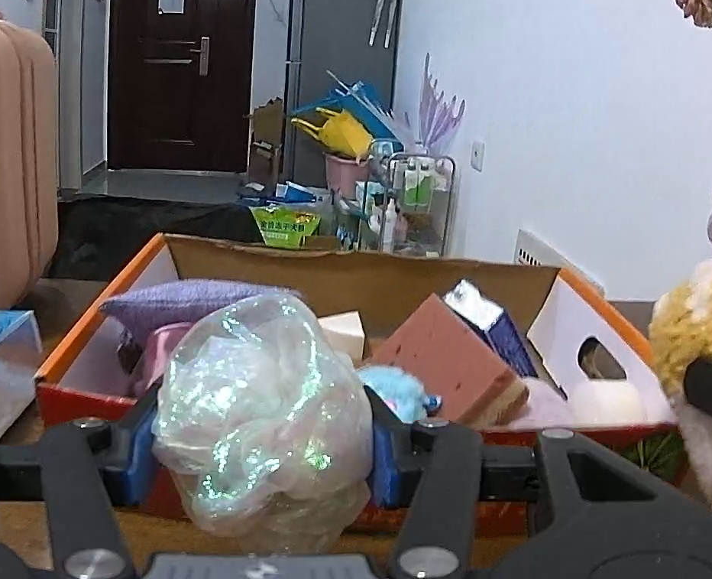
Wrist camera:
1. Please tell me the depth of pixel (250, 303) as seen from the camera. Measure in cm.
12.7 cm
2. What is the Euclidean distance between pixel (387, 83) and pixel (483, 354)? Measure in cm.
274.5 cm
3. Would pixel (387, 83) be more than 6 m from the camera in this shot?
No
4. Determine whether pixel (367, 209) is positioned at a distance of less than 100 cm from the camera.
No
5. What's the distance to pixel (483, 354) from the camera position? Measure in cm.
28.7 cm
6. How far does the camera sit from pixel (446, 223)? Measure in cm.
202.8 cm
